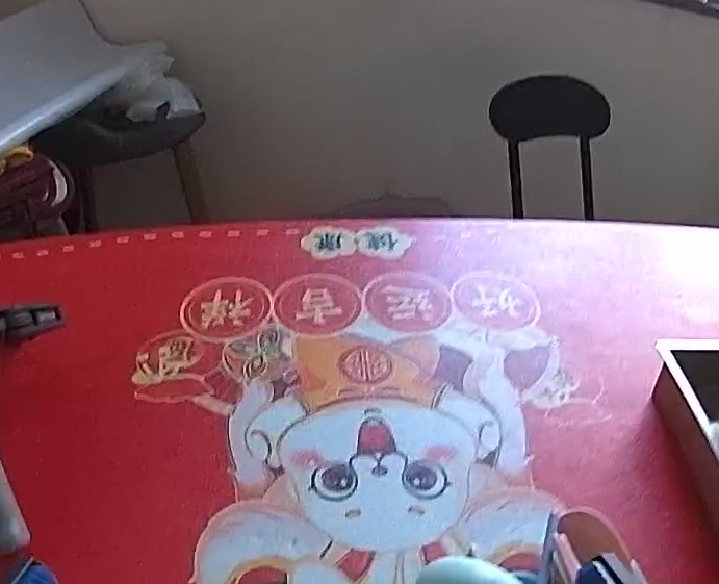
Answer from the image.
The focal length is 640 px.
Question: Tell me the distance between the camera and the spot at pixel (x=171, y=343). (Unit: millimetres)
Answer: 472

Question: in the picture how much farther away the spot at pixel (x=228, y=233) is than the spot at pixel (x=128, y=447)
(Unit: millimetres)
Answer: 233

Question: how far the spot at pixel (x=688, y=59) from the spot at pixel (x=128, y=447)
(Unit: millimetres)
Answer: 1415

Question: Distance of the spot at pixel (x=648, y=561) from the lens? (Unit: millimetres)
Answer: 319

